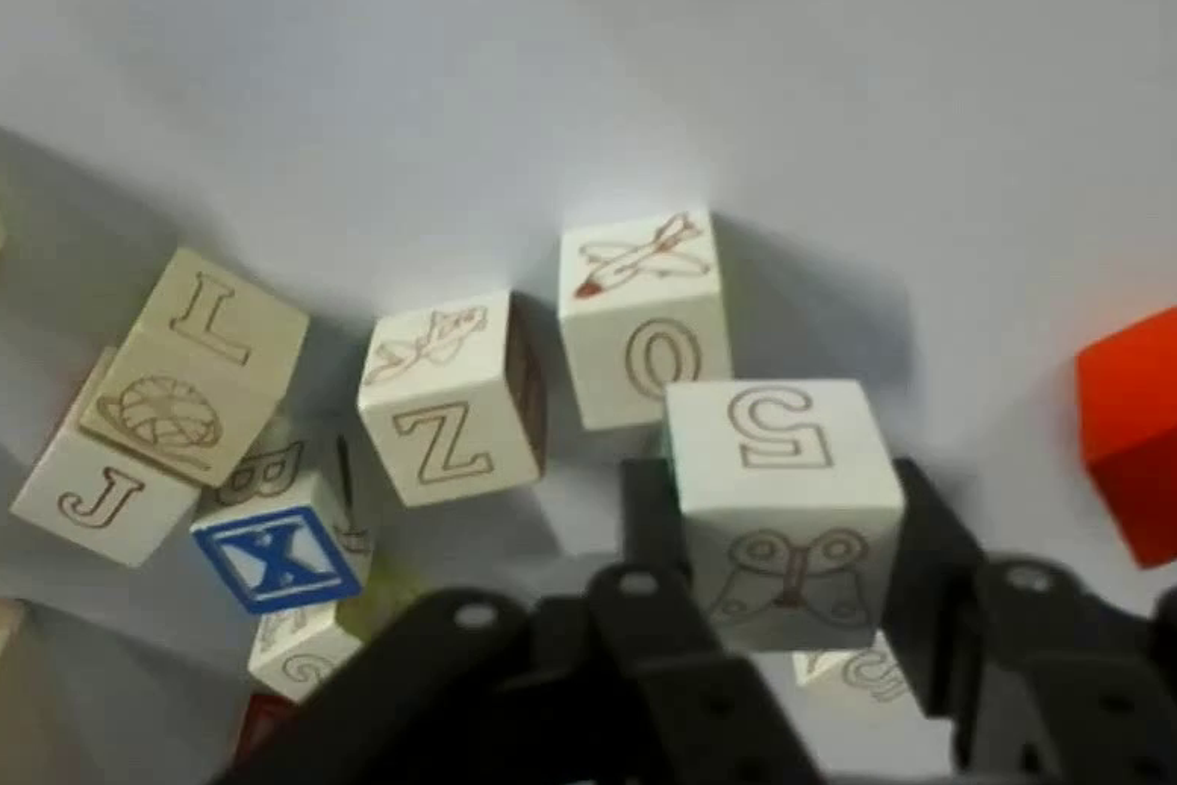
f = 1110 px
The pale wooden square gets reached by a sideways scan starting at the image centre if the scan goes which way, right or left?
right
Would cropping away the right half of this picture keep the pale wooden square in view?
no
